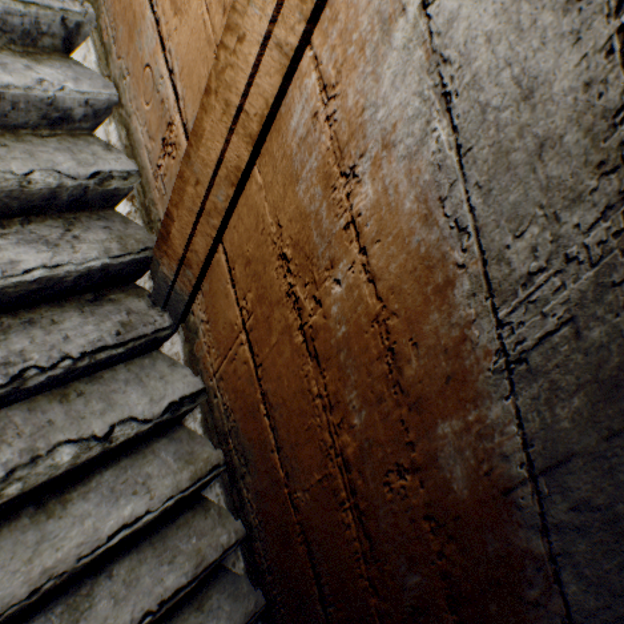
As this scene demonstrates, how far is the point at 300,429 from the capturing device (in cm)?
140

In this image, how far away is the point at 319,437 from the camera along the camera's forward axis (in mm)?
1345

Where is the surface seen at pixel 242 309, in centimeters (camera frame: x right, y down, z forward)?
(-24, -1, 141)

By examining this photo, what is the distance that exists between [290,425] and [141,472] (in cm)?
60

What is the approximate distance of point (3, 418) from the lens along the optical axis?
1.26 meters

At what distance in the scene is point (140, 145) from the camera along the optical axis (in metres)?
1.54

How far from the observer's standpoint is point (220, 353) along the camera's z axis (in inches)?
61.7

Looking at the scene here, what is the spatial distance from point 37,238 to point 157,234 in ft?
1.37

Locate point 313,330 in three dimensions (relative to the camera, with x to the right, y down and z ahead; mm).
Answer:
(-1, 50, 1238)

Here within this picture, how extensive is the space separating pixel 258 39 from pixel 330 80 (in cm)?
21

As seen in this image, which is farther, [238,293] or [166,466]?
[166,466]

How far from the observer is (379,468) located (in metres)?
1.23

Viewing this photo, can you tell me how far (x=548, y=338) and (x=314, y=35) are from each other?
839mm

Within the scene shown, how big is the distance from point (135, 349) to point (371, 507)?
0.97 m

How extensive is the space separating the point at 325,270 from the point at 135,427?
892 mm

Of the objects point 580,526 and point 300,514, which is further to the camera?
point 300,514

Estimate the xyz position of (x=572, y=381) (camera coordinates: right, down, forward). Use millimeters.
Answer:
(485, 126, 854)

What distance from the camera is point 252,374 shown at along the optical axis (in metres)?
1.48

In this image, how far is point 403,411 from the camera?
1.12 m

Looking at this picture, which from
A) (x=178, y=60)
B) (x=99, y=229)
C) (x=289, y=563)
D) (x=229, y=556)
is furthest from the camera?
(x=229, y=556)

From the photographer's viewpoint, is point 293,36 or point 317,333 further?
point 317,333

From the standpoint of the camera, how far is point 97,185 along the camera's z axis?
4.85 ft

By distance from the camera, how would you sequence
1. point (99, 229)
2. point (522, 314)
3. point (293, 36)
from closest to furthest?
point (522, 314) → point (293, 36) → point (99, 229)
